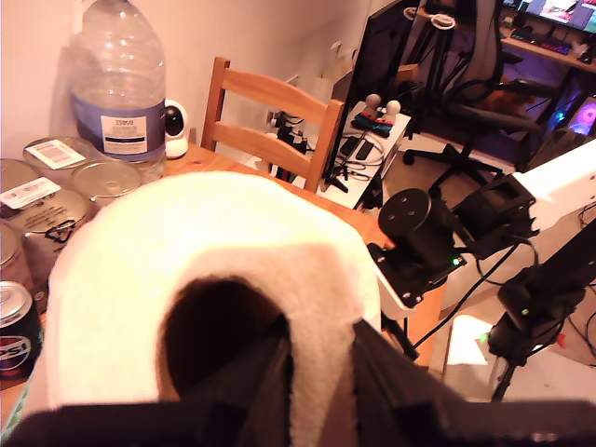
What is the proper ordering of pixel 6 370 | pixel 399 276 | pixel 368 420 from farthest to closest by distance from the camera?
pixel 6 370 → pixel 399 276 → pixel 368 420

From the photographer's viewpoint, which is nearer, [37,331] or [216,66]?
[37,331]

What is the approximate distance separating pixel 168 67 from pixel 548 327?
0.906m

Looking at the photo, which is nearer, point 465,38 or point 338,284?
point 338,284

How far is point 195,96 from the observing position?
1.112 meters

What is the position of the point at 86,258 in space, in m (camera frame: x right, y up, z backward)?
(-0.052, -0.007, -0.101)

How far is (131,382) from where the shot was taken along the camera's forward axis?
3.70 inches

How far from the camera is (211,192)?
109 mm

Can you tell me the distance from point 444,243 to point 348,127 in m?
1.669

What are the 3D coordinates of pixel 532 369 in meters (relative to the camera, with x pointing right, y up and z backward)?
(0.354, -0.219, -0.658)

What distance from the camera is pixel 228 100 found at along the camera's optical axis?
119.8 cm

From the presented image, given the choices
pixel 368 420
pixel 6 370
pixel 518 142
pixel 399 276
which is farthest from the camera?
pixel 518 142

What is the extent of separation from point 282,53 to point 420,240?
124.0 centimetres

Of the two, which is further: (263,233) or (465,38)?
(465,38)

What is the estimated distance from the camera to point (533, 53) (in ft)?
10.196

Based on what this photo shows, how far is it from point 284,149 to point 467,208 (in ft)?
2.051

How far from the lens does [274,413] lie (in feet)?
0.321

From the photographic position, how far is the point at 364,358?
0.098m

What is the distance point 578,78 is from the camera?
119.85 inches

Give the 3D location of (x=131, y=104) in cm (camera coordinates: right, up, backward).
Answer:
(-29.1, 20.9, -71.3)

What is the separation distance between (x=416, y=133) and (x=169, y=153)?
2680 millimetres

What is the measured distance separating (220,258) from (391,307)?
1.156ft

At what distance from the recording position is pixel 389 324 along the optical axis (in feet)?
1.618
